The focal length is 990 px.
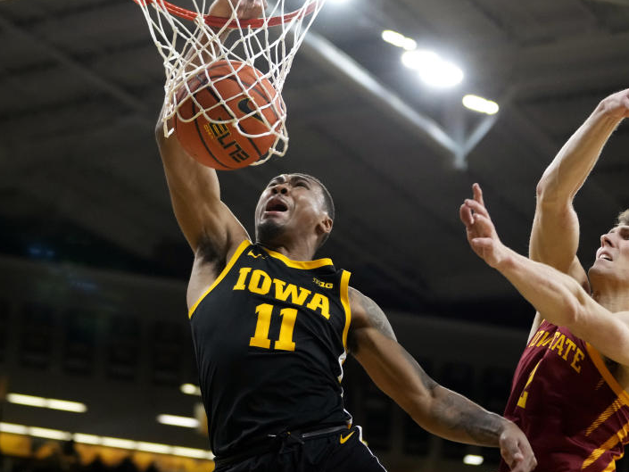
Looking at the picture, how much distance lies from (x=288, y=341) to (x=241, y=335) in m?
0.16

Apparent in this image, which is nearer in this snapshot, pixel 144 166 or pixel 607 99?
pixel 607 99

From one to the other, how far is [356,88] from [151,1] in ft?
20.2

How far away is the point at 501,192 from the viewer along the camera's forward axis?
12.0 m

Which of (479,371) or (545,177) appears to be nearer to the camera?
(545,177)

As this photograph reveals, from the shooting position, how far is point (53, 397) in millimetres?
12021

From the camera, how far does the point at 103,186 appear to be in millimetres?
12776

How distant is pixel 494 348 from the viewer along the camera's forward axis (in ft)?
41.2

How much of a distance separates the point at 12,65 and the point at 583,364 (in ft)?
30.0

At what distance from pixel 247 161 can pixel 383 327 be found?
0.79m

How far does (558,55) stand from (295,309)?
7.18 metres

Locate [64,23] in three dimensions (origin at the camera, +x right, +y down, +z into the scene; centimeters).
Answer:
(-258, -220, 1028)

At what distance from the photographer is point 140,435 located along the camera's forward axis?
12053mm

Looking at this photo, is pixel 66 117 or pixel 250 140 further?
pixel 66 117

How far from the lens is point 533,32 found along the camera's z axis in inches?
389

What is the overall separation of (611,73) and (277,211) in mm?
7086

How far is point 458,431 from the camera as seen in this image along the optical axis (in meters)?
3.49

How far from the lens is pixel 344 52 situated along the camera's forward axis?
9915mm

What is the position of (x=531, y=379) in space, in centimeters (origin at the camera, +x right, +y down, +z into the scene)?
(75, 50, 344)

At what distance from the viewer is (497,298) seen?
12.9 meters

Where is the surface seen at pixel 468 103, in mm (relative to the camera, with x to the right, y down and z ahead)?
(1617, -1393, 10340)
